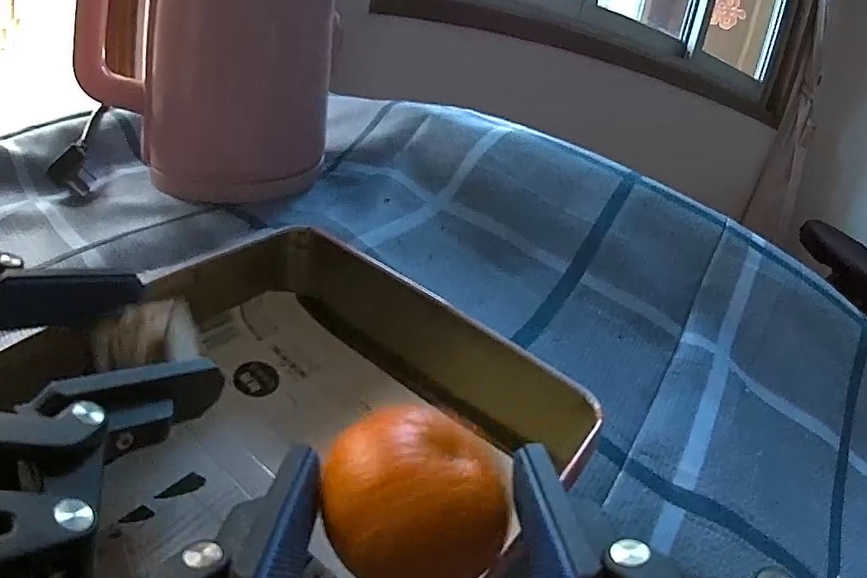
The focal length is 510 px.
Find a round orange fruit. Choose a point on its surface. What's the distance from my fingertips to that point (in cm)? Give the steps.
Where the fingertips would meet: pixel (415, 468), depth ≈ 12.9 cm
Round orange fruit: pixel (414, 497), depth ≈ 9.6 cm
Ahead = object depth - fingertip depth = 9.6 - 12.9 = -3.3 cm
Right of the fingertips ≈ -0.1 cm
Down from the fingertips ≈ -0.3 cm
Total distance = sqrt(ahead^2 + right^2 + down^2) = sqrt((-3.3)^2 + (-0.1)^2 + (-0.3)^2) = 3.3 cm
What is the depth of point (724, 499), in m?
0.18
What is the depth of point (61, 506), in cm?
6.7
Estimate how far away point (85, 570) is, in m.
0.06
